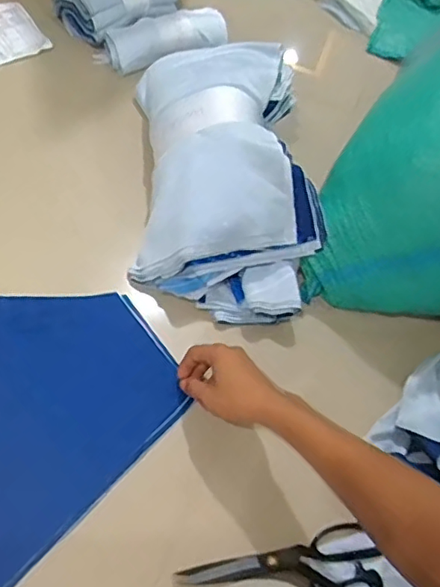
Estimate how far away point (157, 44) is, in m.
1.05
